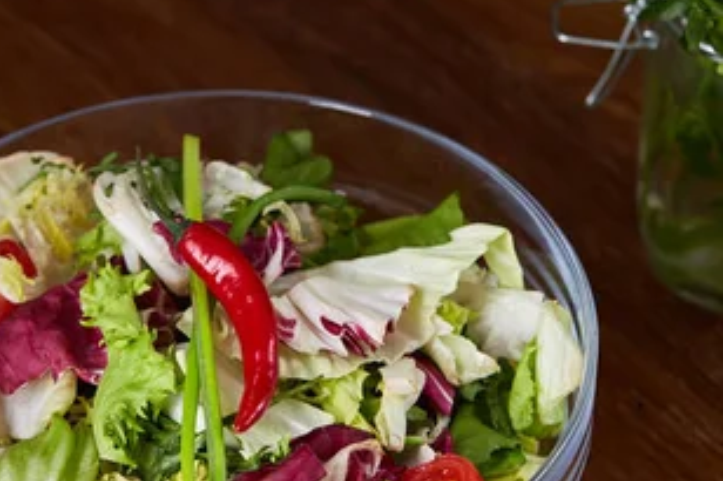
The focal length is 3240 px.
Q1. If you measured from the camera, would the red chili pepper or the point at <714, 207> be closer?
Options: the red chili pepper | the point at <714, 207>
A1. the red chili pepper

Q2. What is the distance between the camera and the curly lettuce leaf at <383, 289>?
Options: 45 centimetres | 67 centimetres | 98 centimetres
A2. 98 centimetres

Q3. Give me the depth of the point at <336, 240>.
Options: 53 centimetres | 104 centimetres
A3. 104 centimetres

Q4. Need depth of the point at <623, 214> from the camera.
Options: 116 centimetres | 174 centimetres
A4. 116 centimetres

Q5. need distance the curly lettuce leaf at <383, 289> to the red chili pepper at <240, 310>
Options: 8 centimetres | 5 centimetres
A5. 5 centimetres

Q6. Work out how far the point at <348, 146> is from the point at <714, 207>.
Options: 2 centimetres | 3 centimetres | 6 centimetres | 13 centimetres
A6. 13 centimetres

